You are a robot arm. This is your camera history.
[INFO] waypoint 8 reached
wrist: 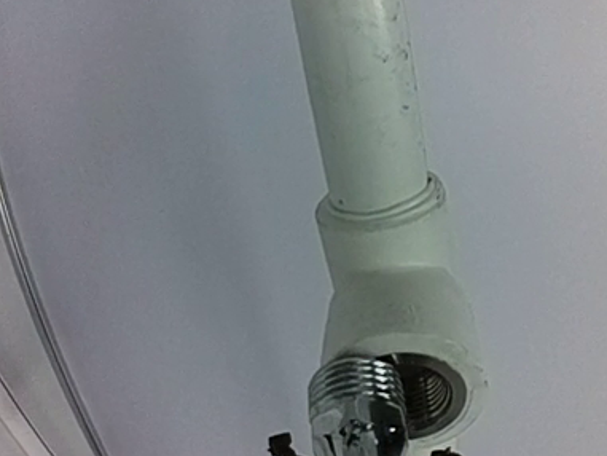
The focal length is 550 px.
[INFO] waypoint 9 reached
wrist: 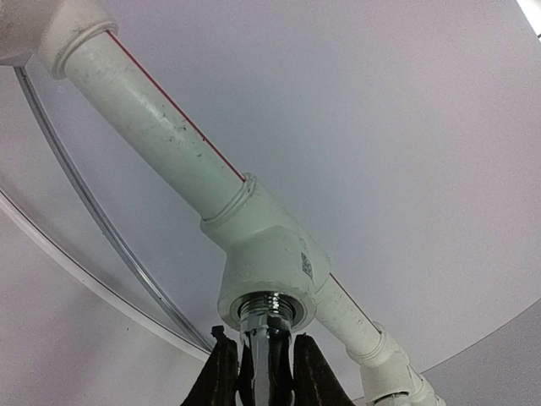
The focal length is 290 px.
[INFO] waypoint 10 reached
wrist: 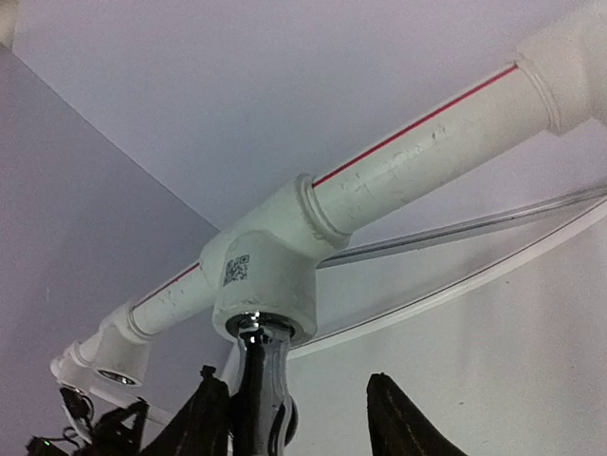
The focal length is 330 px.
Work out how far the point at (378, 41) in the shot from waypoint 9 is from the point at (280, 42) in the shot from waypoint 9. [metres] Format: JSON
{"estimate_m": 0.156}
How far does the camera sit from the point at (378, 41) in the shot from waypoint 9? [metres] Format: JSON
{"estimate_m": 0.386}
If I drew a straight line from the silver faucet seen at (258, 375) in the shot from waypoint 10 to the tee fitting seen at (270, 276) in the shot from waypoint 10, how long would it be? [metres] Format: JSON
{"estimate_m": 0.035}
